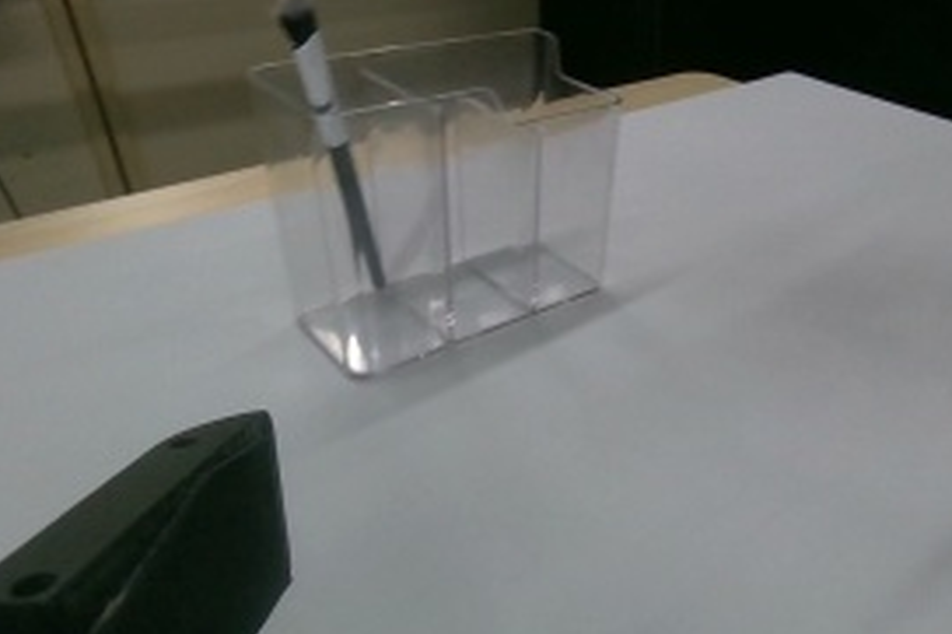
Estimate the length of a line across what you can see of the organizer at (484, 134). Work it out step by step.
Actual size ~ 11.3 cm
Opposite edges: (426, 48), (480, 330)
Size in pixels = sqrt((480 - 426)**2 + (330 - 48)**2) = 287 px
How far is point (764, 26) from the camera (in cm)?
128.4
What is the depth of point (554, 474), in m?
0.253
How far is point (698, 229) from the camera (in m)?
0.408
